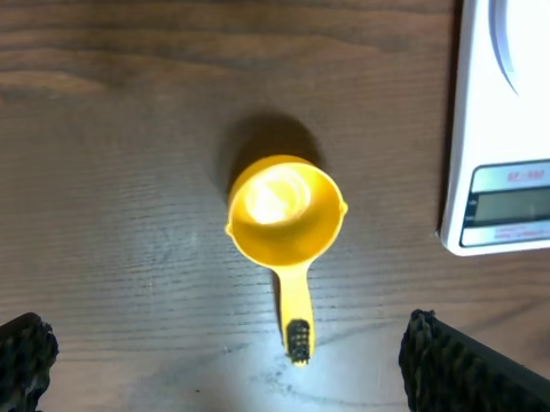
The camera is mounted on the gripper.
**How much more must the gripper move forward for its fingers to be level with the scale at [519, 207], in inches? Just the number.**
5.4

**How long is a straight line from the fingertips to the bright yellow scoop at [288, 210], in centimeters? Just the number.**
15.2

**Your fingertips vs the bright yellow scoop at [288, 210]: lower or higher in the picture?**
lower

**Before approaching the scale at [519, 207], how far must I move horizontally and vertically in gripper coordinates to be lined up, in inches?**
7.2 right, 1.2 down

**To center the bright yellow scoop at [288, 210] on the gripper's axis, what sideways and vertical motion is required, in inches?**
1.5 right, 1.4 down

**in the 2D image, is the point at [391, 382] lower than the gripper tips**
yes

